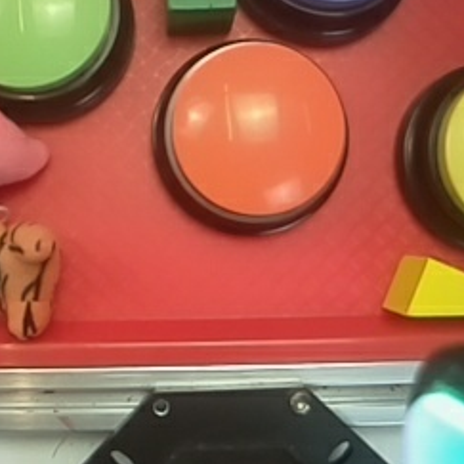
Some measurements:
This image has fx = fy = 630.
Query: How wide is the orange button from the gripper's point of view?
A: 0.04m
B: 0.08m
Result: B
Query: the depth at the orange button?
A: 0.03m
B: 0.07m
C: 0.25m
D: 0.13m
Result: C
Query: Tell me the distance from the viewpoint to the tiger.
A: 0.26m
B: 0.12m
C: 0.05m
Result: A
